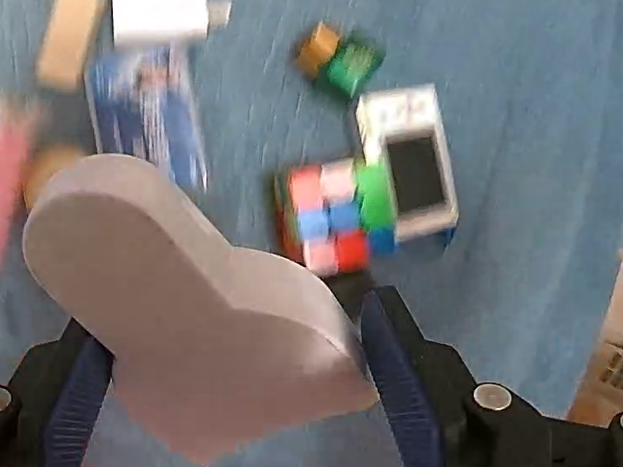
Operator: With fake shallow focus locked on the nearest part of the scene, which of the blue tissue pack or the white heart-shaped block at (186,302) would look softer?
A: the blue tissue pack
B: the white heart-shaped block
Robot: A
Operator: If the camera were focused on the white heart-shaped block at (186,302), would switching to the screen mean focusing nearer?
A: yes
B: no
Robot: B
Operator: Which way should I push the green bottle at (342,57) to get it farther from the blue tissue pack: right or left, from the camera's view?
A: left
B: right
Robot: B
Operator: For someone standing across from the camera and looking straight back at it, is the blue tissue pack to the right or left of the screen?
A: right
B: left
Robot: A
Operator: If the image were rotated by four quarter turns, would the screen sit on the right or left?
A: left
B: right
Robot: B
Operator: As the camera sees it, on which side, right or left, is the green bottle at (342,57) free to be touched without a sideways swipe also catching the white heart-shaped block at (186,302)?
A: left
B: right
Robot: B
